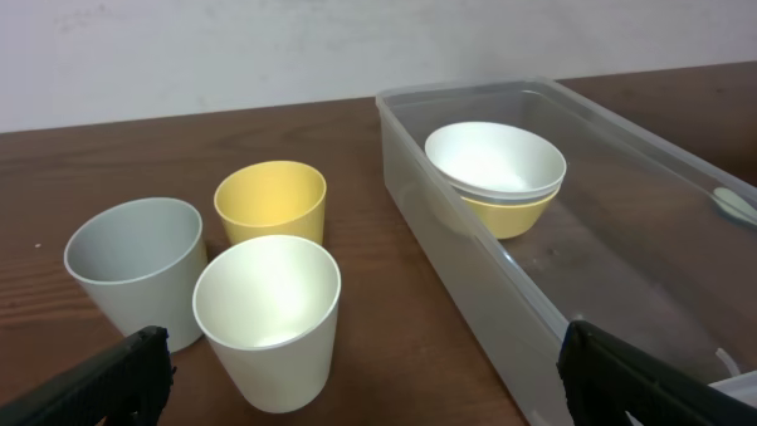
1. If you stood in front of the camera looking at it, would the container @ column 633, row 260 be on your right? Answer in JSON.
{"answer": "no"}
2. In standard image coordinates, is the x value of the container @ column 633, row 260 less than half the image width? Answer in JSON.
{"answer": "no"}
